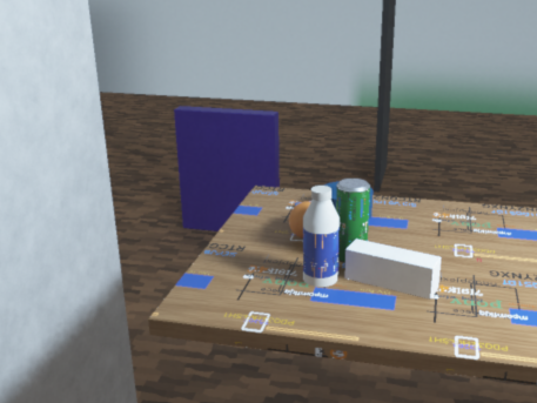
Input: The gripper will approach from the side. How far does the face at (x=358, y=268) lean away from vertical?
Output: 0°
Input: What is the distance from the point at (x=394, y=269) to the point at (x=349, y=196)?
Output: 5.3 inches
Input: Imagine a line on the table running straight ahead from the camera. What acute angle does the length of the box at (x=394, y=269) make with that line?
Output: 59°
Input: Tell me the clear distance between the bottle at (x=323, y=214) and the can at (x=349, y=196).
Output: 1.3 inches
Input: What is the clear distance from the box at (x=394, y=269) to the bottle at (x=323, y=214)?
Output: 0.5 inches
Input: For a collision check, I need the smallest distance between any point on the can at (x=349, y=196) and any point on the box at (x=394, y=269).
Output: 0.3 inches
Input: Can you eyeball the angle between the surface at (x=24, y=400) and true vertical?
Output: 0°
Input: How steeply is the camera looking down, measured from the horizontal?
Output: 22°
